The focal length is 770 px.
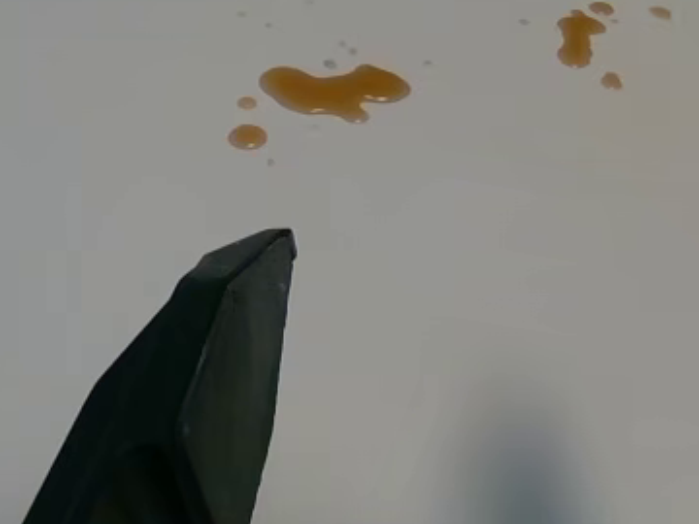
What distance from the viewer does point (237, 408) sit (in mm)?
102

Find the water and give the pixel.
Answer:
[332, 90]

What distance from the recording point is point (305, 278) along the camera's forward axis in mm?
221

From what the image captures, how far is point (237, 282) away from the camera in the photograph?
108 mm

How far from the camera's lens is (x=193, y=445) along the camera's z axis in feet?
0.284

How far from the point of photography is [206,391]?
0.304 ft

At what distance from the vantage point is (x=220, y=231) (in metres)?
0.229
